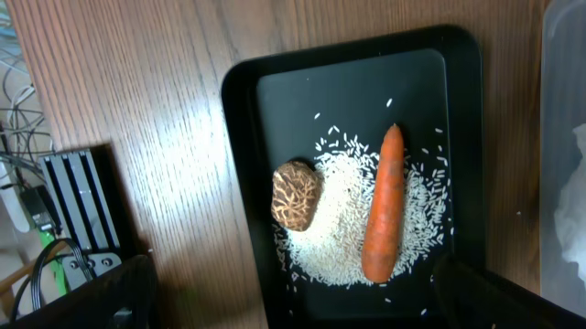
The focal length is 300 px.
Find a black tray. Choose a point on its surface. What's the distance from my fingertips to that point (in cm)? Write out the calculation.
Where the fingertips would meet: at (292, 270), depth ≈ 9.5 cm
Black tray: at (416, 68), depth ≈ 23.7 cm
Ahead = object depth - fingertip depth = 23.7 - 9.5 = 14.2 cm
Right of the fingertips ≈ 9.8 cm
Down from the fingertips ≈ -11.2 cm
Distance = √(ahead² + right² + down²) = √(14.2² + 9.8² + (-11.2)²) = 20.6 cm
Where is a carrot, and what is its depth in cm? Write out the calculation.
Position in the image: (381, 237)
Edge pixels: (374, 282), (399, 131)
Apparent size = √((399 - 374)² + (282 - 131)²) = 153 px
Real size ≈ 13.2 cm
Distance from the camera = focal length · real size / apparent size = 300 · 13.2 / 153 = 25.9 cm
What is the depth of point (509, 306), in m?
0.064
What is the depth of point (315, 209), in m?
0.267
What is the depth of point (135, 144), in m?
0.293
